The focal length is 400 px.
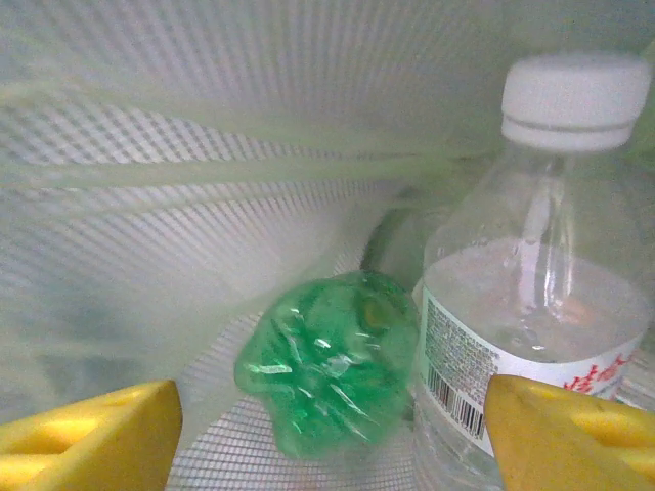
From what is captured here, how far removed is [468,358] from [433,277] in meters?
0.029

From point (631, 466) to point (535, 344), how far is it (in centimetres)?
6.1

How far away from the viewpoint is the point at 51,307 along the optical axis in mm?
145

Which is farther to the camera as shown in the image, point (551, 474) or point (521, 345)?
point (521, 345)

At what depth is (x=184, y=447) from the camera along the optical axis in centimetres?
17.0

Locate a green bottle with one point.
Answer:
[328,373]

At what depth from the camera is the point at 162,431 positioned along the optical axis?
0.279ft

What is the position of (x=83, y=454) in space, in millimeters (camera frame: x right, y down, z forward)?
(-37, 32, 60)

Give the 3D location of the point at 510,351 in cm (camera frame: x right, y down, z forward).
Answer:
(5.3, 3.1, 11.7)

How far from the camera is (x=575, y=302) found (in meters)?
0.115

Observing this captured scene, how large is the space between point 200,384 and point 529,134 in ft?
0.528

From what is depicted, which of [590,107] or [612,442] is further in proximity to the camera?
[590,107]

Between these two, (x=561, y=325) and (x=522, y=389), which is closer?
(x=522, y=389)

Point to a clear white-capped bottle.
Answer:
(532, 318)

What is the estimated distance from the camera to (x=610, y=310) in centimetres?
11.4

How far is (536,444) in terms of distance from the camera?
0.072 metres

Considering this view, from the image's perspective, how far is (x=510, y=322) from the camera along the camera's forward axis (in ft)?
0.389

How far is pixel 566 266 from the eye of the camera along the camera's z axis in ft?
0.375

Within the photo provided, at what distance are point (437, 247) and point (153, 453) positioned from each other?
0.350 ft
